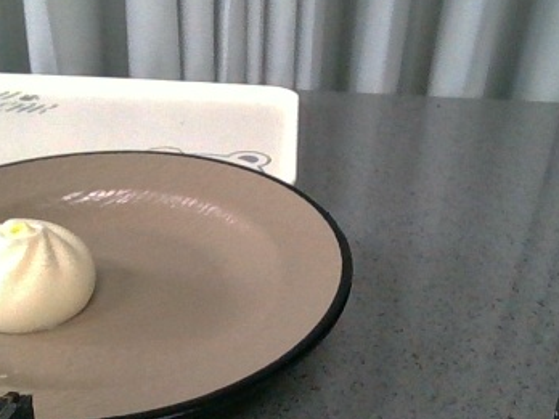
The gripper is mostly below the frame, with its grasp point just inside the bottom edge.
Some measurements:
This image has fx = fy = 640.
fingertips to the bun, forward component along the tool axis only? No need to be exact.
14 centimetres

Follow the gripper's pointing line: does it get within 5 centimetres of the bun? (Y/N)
N

